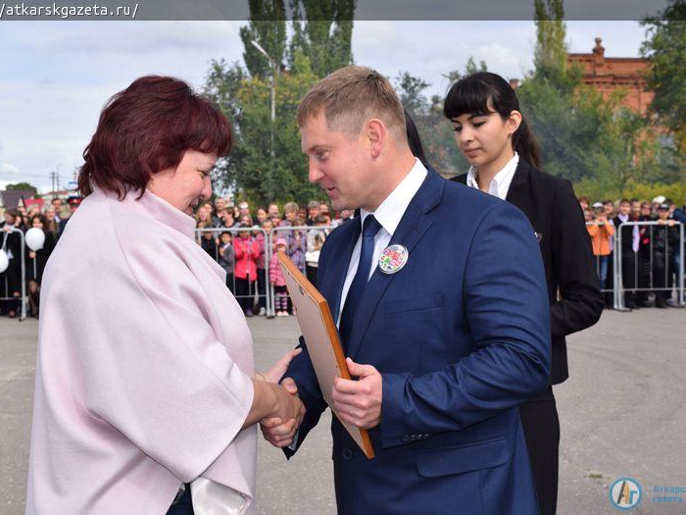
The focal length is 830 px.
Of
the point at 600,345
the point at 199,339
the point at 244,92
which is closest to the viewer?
the point at 199,339

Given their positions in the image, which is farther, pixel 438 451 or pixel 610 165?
pixel 610 165

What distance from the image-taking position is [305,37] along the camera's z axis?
5025 centimetres

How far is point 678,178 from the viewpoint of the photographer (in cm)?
4054

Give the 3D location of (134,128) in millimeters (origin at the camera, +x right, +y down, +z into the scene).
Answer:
(-525, -326, 2088)

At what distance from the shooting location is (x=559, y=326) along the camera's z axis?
2.84 metres

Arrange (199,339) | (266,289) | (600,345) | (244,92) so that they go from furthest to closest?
(244,92) → (266,289) → (600,345) → (199,339)

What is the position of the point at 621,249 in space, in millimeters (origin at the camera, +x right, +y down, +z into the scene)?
(4671, -131, 14031)

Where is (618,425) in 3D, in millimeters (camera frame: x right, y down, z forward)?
(2084, 1266, 6327)

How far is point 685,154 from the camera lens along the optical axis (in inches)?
1536

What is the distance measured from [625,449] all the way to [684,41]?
1590 inches

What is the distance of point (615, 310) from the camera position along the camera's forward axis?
537 inches

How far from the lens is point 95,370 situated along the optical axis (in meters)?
1.89

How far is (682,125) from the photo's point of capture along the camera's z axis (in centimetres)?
4256

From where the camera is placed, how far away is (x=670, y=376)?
8.10 metres

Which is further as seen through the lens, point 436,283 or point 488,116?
point 488,116

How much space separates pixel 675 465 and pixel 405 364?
3979 mm

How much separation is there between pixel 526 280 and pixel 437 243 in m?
0.24

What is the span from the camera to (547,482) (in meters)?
2.84

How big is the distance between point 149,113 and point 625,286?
1285 cm

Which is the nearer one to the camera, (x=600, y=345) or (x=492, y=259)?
(x=492, y=259)

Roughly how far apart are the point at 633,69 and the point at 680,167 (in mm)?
22566

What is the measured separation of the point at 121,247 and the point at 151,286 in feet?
0.41
